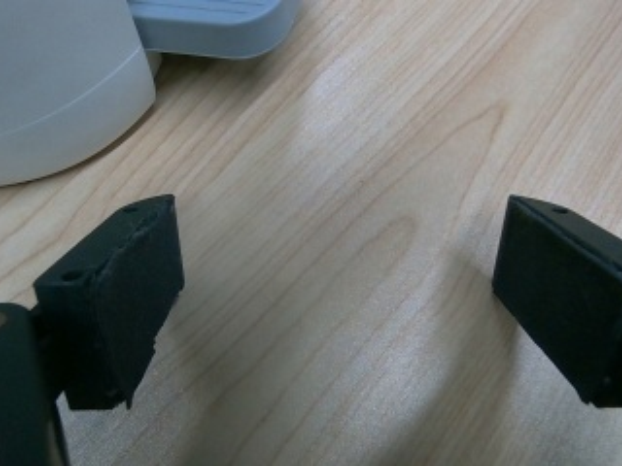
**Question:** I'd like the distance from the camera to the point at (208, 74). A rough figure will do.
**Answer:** Roughly 13 cm.

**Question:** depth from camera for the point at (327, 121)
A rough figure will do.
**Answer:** I'd estimate 13 cm.

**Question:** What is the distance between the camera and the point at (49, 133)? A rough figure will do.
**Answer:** Around 10 cm.

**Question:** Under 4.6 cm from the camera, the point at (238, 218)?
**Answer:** No

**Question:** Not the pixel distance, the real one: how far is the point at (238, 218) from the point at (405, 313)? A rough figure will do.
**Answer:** Just about 5 cm.

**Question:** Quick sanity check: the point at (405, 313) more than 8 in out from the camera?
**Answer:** No

